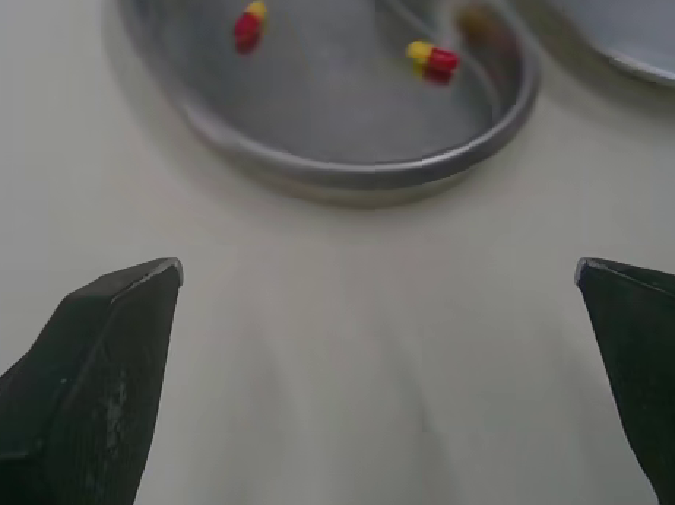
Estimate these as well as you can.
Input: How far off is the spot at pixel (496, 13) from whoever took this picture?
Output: Around 185 mm.
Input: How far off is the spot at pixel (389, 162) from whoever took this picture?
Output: Around 155 mm.
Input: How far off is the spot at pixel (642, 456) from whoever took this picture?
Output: Around 83 mm.
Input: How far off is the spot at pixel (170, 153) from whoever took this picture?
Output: Around 167 mm.
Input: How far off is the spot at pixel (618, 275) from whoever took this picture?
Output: Around 88 mm.
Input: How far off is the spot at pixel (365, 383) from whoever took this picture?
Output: Around 140 mm.
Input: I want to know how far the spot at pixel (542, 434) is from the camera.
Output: Approximately 132 mm.
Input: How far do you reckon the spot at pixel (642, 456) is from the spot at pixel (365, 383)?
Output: About 67 mm, straight-line.
